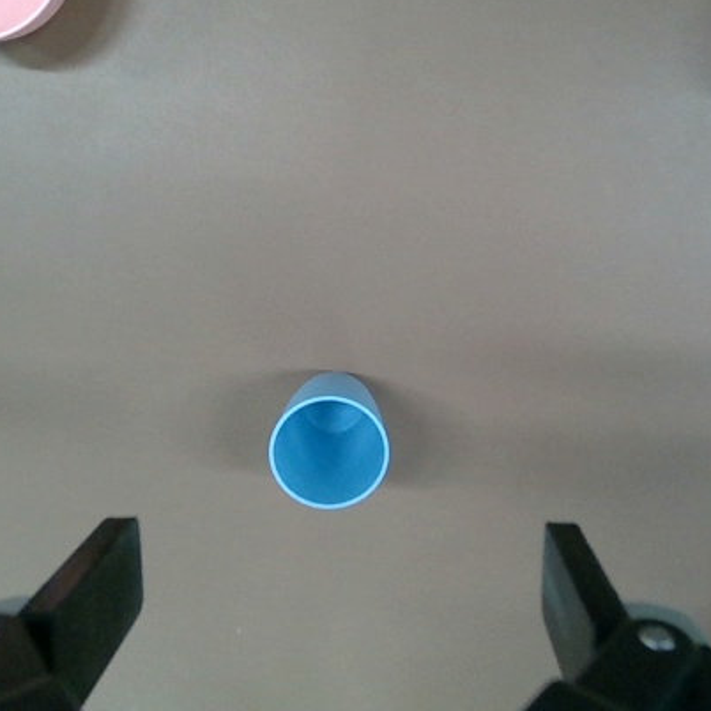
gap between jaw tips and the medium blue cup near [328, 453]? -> 361 mm
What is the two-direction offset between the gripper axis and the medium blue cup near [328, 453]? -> left 35 mm, down 105 mm
